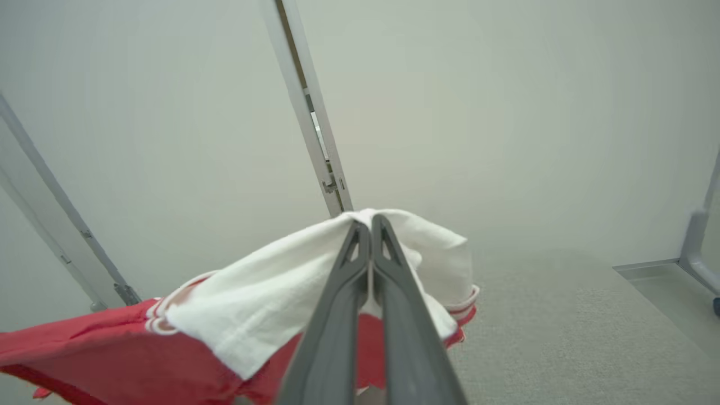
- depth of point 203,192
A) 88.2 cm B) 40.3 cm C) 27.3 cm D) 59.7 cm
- A)
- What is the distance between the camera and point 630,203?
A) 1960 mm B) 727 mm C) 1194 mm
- B)
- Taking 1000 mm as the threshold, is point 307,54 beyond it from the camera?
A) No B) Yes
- A)
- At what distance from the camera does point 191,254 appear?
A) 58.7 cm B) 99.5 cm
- B)
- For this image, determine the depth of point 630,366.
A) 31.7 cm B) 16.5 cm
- A)
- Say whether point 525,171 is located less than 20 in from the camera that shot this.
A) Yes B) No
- B)
